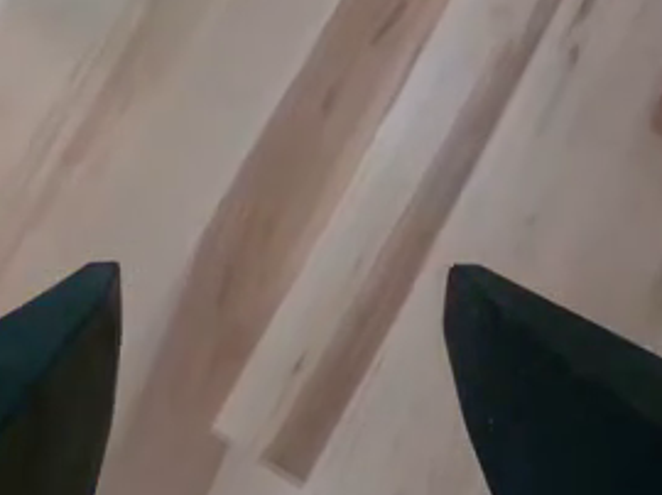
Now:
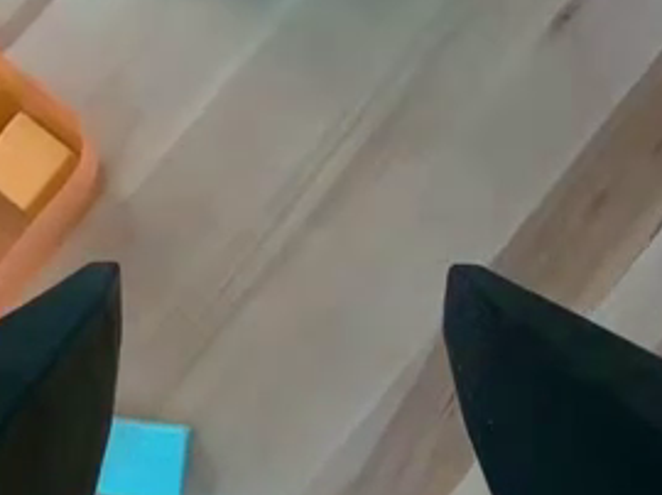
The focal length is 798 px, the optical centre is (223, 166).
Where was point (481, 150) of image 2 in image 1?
[216, 69]
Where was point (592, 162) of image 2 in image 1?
[318, 63]
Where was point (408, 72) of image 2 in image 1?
[139, 9]
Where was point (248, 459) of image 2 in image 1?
hidden
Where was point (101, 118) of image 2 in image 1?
out of view
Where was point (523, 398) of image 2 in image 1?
on the gripper
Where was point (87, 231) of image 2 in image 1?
out of view
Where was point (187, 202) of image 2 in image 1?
out of view
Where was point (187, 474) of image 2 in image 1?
out of view
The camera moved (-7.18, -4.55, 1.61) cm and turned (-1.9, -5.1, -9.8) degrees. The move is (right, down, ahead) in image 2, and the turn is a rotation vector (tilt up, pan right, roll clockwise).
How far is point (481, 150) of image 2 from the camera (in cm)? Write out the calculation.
In image 1: (216, 69)
Lens distortion: small
With the camera's turn undone = (216, 69) rotated by (1.9, 5.1, 9.8) degrees = (306, 48)
Shift in x = 306 − 481 = -175 px
Pixels from centre = 306 − 223 = 83 px
Depth = (focal length × move right − pixels from centre × move ahead) ÷ shift = (798 × (-7.18) − 83 × 1.61) ÷ (-175) = (-5729.64 − 133.63) ÷ (-175) = -5863.27 ÷ (-175) = 33.5 cm
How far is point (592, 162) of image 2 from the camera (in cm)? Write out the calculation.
In image 1: (318, 63)
Lens distortion: small
With the camera's turn undone = (318, 63) rotated by (1.9, 5.1, 9.8) degrees = (410, 58)
Shift in x = 410 − 592 = -182 px
Pixels from centre = 410 − 223 = 187 px
Depth = (focal length × move right − pixels from centre × move ahead) ÷ shift = (798 × (-7.18) − 187 × 1.61) ÷ (-182) = (-5729.64 − 301.07) ÷ (-182) = -6030.71 ÷ (-182) = 33.1 cm
